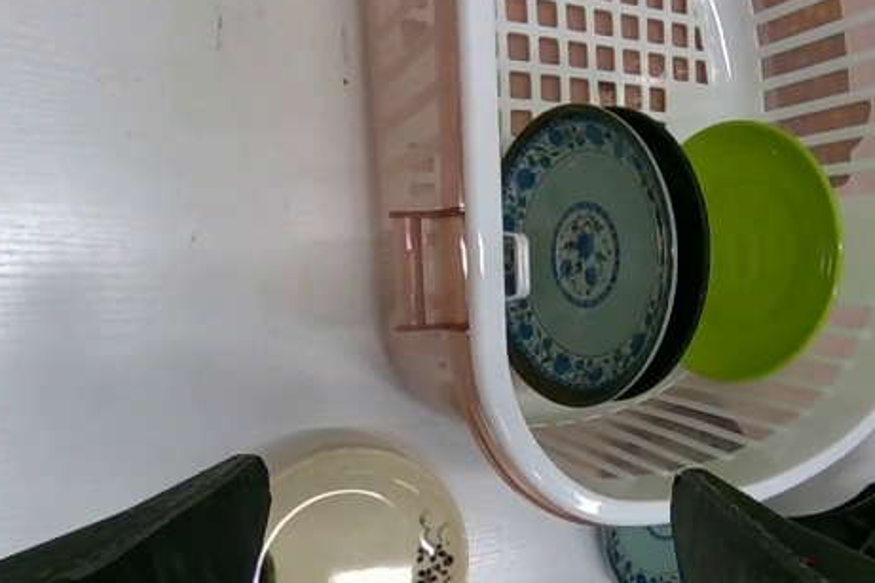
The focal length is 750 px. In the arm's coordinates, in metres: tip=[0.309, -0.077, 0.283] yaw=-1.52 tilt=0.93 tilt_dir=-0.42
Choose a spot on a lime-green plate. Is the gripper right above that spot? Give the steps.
Lime-green plate: at (771, 204)
Going straight down, the gripper lands at: (208, 385)
Error right in the picture: about 0.282 m
Error up in the picture: about 0.101 m
Picture right, in the arm's axes = (cos(yaw), sin(yaw)) = (cos(-1.52), sin(-1.52)) = (0.051, -0.999)
Picture up, in the arm's axes = (-sin(yaw), cos(yaw)) = (0.999, 0.051)
Move = error right * picture right + error up * picture up = 0.282 * (0.051, -0.999) + 0.101 * (0.999, 0.051) = (0.115, -0.277) m
New position = tip + move = (0.309, -0.077) + (0.115, -0.277) = (0.424, -0.354) m
Length of the move = sqrt(0.115^2 + (-0.277)^2) = 0.300 m
Lined up (within 0.02 m)? 0.300 >= 0.02, so no
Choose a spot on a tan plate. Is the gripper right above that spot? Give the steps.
Tan plate: at (363, 574)
Going straight down, the gripper lands at: (208, 385)
Error right in the picture: about 0.083 m
Error up in the picture: about -0.113 m
Picture right, in the arm's axes = (cos(yaw), sin(yaw)) = (cos(-1.52), sin(-1.52)) = (0.051, -0.999)
Picture up, in the arm's axes = (-sin(yaw), cos(yaw)) = (0.999, 0.051)
Move = error right * picture right + error up * picture up = 0.083 * (0.051, -0.999) + (-0.113) * (0.999, 0.051) = (-0.109, -0.089) m
New position = tip + move = (0.309, -0.077) + (-0.109, -0.089) = (0.200, -0.166) m
Length of the move = sqrt((-0.109)^2 + (-0.089)^2) = 0.141 m
Lined up (within 0.02 m)? 0.141 >= 0.02, so no
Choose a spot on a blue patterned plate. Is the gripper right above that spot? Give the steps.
Blue patterned plate: at (585, 194)
Going straight down, the gripper lands at: (208, 385)
Error right in the picture: about 0.163 m
Error up in the picture: about 0.097 m
Picture right, in the arm's axes = (cos(yaw), sin(yaw)) = (cos(-1.52), sin(-1.52)) = (0.051, -0.999)
Picture up, in the arm's axes = (-sin(yaw), cos(yaw)) = (0.999, 0.051)
Move = error right * picture right + error up * picture up = 0.163 * (0.051, -0.999) + 0.097 * (0.999, 0.051) = (0.105, -0.158) m
New position = tip + move = (0.309, -0.077) + (0.105, -0.158) = (0.414, -0.235) m
Length of the move = sqrt(0.105^2 + (-0.158)^2) = 0.190 m
Lined up (within 0.02 m)? 0.190 >= 0.02, so no
